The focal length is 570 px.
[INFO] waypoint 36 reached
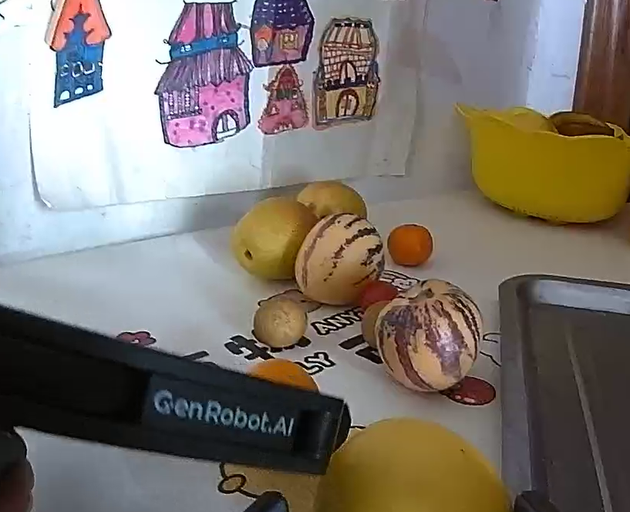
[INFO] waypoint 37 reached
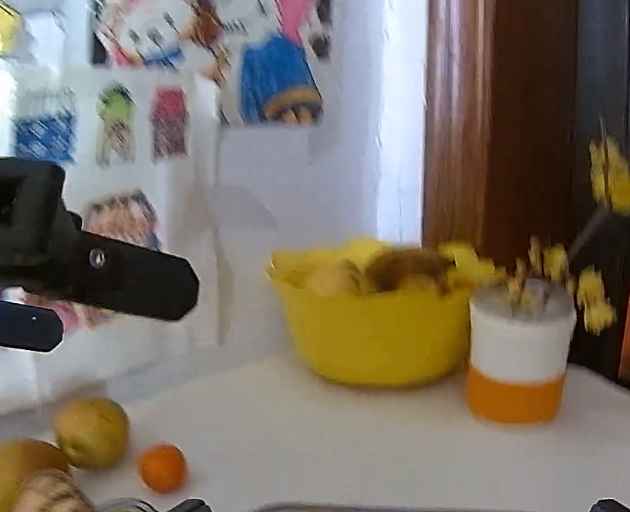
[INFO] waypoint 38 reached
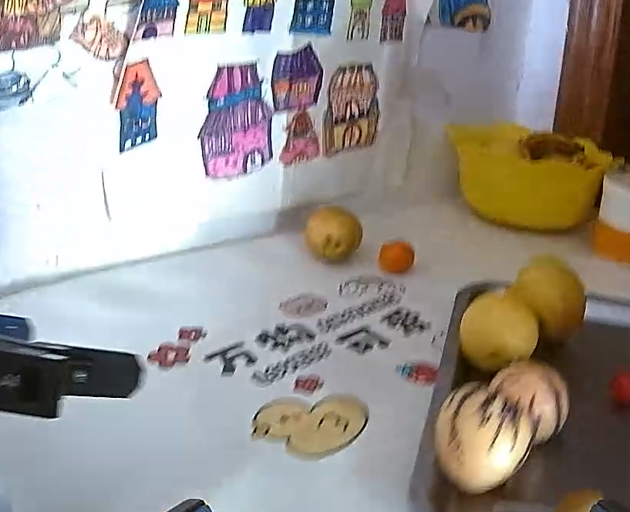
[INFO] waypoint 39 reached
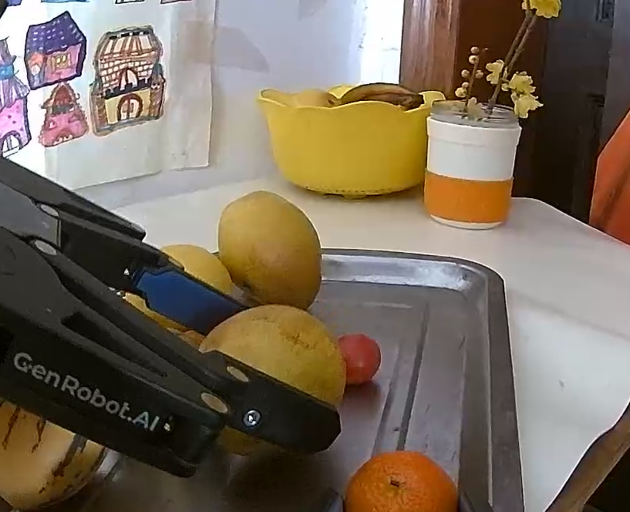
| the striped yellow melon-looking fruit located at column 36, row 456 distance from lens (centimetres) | 16.9 |
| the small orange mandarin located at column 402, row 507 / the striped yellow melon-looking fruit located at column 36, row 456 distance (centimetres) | 12.3 |
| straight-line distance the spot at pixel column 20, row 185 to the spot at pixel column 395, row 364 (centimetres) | 18.6 |
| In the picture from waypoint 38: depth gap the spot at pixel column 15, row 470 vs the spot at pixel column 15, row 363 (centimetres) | 12.2 |
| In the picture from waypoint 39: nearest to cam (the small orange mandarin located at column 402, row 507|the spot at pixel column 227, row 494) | small orange mandarin located at column 402, row 507 |
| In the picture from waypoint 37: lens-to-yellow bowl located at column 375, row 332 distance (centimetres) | 45.6 |
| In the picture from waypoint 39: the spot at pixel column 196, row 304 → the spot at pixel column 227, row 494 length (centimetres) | 7.3 |
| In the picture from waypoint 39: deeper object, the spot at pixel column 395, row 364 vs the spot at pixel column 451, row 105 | spot at pixel column 451, row 105 |
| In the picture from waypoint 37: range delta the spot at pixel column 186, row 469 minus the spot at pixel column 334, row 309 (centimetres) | -7.3 |
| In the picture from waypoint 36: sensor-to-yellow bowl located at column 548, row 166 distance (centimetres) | 50.0 |
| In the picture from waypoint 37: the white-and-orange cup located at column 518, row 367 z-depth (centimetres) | 40.2 |
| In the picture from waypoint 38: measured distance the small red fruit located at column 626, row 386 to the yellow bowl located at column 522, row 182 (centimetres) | 31.7 |
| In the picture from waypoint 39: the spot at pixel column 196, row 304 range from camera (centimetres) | 21.9 |
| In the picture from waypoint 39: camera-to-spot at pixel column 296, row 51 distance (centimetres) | 65.8 |
